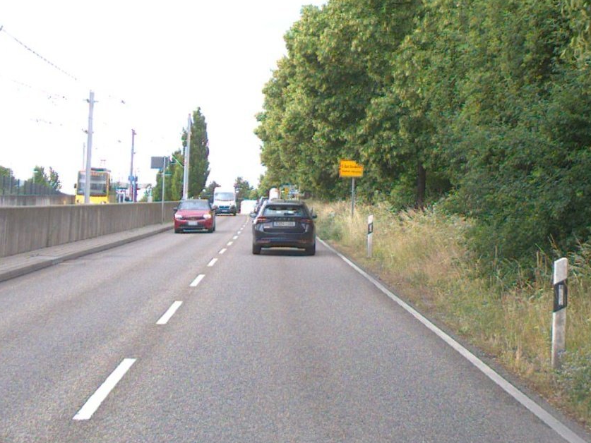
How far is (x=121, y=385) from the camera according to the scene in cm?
951

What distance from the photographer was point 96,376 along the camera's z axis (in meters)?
9.99

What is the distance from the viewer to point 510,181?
17.4 meters

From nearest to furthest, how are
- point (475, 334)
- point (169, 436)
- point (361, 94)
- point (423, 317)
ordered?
1. point (169, 436)
2. point (475, 334)
3. point (423, 317)
4. point (361, 94)

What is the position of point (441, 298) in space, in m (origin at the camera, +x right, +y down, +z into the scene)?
(2.31, 1.15, 18.08)

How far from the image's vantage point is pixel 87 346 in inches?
467

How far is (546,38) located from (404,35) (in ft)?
19.8

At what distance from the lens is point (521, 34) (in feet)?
56.4

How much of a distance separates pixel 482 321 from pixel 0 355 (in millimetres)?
6065

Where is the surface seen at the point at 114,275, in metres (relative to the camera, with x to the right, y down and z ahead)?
(-3.60, 1.03, 22.75)

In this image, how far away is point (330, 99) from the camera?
116ft

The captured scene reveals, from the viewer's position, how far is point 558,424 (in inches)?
319

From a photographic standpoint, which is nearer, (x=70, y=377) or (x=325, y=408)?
(x=325, y=408)

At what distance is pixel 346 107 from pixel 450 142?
1606 centimetres

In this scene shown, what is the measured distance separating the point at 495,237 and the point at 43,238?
15108 millimetres

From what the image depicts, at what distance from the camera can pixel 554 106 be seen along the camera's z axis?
16.1m

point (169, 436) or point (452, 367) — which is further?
point (452, 367)

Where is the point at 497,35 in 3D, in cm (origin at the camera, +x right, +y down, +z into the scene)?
(311, -273, 1750)

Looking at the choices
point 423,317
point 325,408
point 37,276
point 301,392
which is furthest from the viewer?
point 37,276

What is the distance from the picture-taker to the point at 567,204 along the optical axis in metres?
16.5

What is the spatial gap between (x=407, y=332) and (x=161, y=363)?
3.83 metres

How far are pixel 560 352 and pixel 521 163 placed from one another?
17.1 feet

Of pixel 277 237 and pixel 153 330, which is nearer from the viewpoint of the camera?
pixel 153 330
